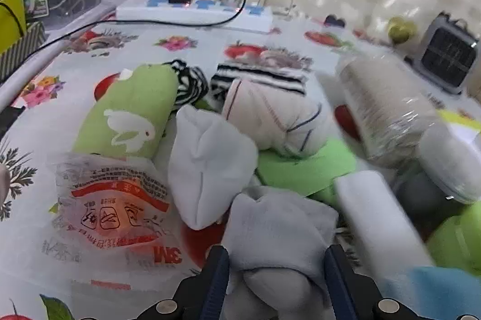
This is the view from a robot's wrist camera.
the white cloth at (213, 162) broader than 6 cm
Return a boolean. false
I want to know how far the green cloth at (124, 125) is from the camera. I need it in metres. approximately 0.163 m
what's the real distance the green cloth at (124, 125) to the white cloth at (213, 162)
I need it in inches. approximately 2.9 in
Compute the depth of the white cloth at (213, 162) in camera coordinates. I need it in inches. approximately 5.7 in
